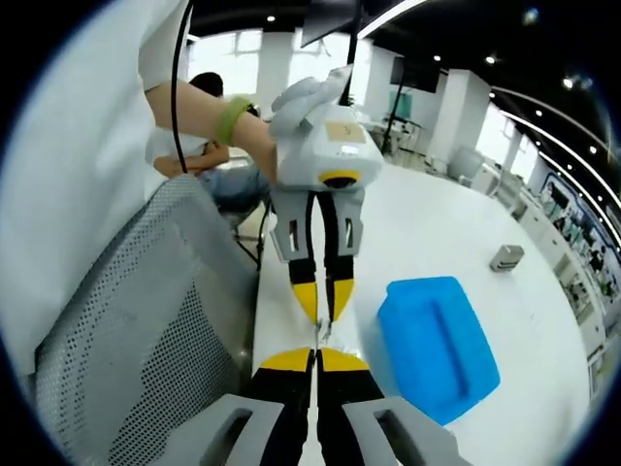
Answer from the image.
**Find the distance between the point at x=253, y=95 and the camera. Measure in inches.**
The camera sees the point at x=253, y=95 at a depth of 119.3 inches.

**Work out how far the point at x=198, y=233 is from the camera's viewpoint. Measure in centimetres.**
The point at x=198, y=233 is at a depth of 18.5 centimetres.

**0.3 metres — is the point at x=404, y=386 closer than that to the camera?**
Yes

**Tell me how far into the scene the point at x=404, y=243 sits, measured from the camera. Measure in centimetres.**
The camera is separated from the point at x=404, y=243 by 35.7 centimetres.

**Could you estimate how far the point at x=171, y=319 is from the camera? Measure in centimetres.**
The point at x=171, y=319 has a depth from the camera of 13.8 centimetres.

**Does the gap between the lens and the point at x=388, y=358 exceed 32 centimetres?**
No

